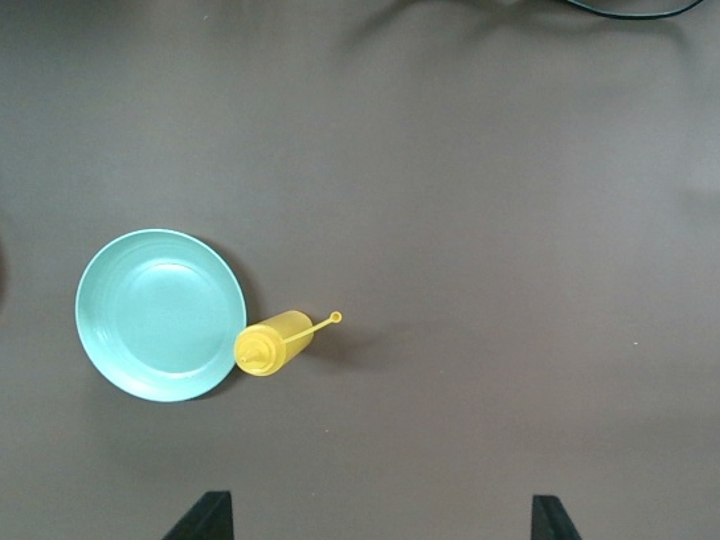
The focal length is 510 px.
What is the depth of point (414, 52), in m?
0.56
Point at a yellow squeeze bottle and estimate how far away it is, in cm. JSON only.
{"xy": [271, 343], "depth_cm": 45.5}
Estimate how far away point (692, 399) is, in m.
0.60
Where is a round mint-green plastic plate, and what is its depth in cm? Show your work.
Location: (159, 301)
Opposite edges: (134, 395), (184, 235)
Span in pixels = √((184 - 134)² + (395 - 235)²) = 168 px
True span ≈ 19.7 cm
Depth = focal length × true span / span in pixels = 510 × 19.7 / 168 = 59.8 cm
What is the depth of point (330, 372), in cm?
60.8
